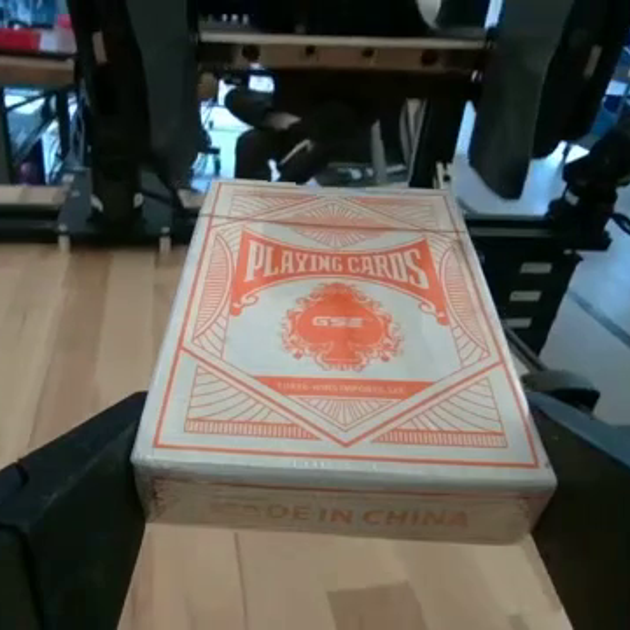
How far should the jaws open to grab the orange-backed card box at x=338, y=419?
6 centimetres.
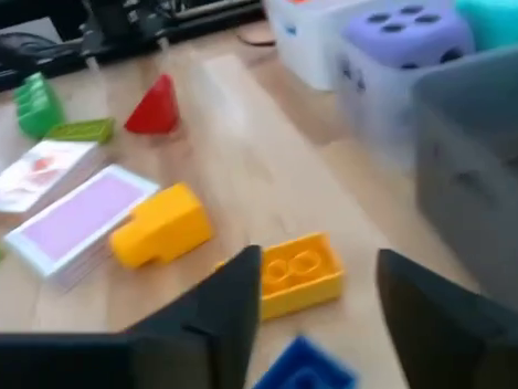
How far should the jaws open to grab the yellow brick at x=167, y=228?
4 centimetres.
